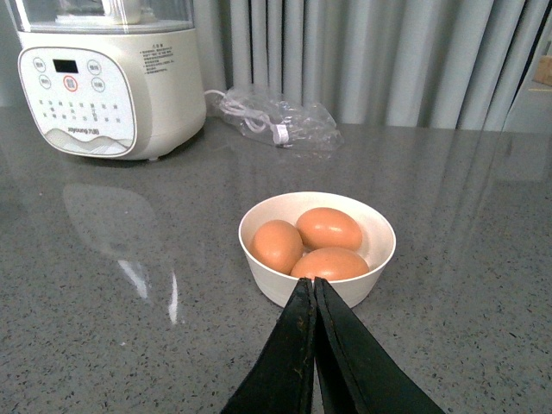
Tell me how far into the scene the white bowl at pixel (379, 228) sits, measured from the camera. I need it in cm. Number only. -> 27.7
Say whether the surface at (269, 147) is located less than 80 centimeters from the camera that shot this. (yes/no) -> Yes.
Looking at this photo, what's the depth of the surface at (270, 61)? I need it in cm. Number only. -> 62.2
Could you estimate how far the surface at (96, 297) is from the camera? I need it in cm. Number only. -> 26.6
